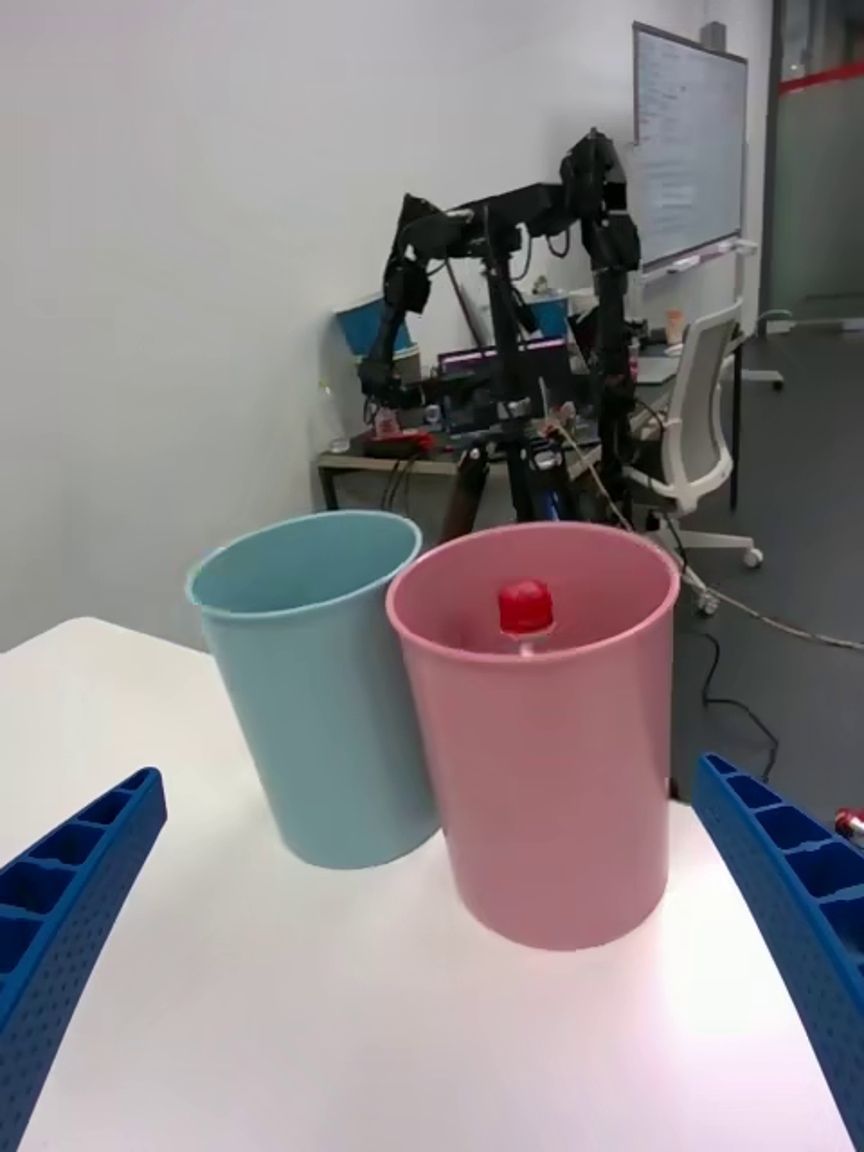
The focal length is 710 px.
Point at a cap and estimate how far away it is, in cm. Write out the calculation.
Location: (524, 605)
Edges: (523, 581), (528, 635)
Apparent size = √((528 − 523)² + (635 − 581)²) = 54 px
Physical size ≈ 3.3 cm
Depth = focal length × physical size / apparent size = 710 × 3.3 / 54 = 43.4 cm
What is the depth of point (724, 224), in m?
3.950
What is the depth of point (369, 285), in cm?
213.0
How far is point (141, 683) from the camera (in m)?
0.806
